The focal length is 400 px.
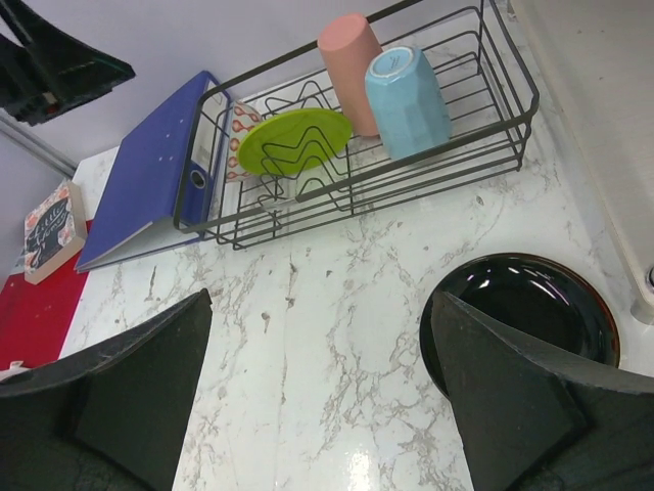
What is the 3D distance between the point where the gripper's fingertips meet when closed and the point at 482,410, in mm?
67

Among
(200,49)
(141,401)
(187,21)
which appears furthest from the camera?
(200,49)

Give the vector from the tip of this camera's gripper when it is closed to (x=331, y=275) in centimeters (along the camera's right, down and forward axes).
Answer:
(0.9, 1.4, 33.0)

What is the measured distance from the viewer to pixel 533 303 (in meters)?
0.359

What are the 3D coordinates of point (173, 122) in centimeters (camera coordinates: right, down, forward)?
(-26.1, -21.4, 68.2)

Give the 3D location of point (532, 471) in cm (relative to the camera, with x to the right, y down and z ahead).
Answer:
(4.1, 4.4, 7.8)

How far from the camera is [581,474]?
6.6 cm

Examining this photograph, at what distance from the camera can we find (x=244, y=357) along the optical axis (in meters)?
0.476

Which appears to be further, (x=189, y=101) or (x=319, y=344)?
(x=189, y=101)

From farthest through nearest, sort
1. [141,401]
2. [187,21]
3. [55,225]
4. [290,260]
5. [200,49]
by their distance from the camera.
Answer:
1. [55,225]
2. [200,49]
3. [187,21]
4. [290,260]
5. [141,401]

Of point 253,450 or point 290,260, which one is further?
point 290,260

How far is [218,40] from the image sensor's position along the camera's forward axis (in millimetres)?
659

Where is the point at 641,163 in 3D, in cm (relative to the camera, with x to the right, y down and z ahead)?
(26.1, -6.9, 32.6)

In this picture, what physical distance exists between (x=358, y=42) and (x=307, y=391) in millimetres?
379

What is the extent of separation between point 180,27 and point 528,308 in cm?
65.3

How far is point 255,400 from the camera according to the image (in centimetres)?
44.2

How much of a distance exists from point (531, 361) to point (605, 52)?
0.445m

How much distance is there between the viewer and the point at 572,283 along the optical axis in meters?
0.342

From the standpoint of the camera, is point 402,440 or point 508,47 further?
point 508,47

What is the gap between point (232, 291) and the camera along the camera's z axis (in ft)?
1.748

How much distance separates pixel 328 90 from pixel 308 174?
132mm

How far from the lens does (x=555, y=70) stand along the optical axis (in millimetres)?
407

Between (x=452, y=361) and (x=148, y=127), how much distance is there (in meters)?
0.787

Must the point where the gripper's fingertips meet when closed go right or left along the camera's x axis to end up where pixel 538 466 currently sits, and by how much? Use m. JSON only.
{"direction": "right", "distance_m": 0.043}

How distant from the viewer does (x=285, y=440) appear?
40.7 cm

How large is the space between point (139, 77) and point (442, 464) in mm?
769

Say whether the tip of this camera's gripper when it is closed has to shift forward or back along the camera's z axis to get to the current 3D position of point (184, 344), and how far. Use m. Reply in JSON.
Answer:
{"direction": "back", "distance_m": 0.028}
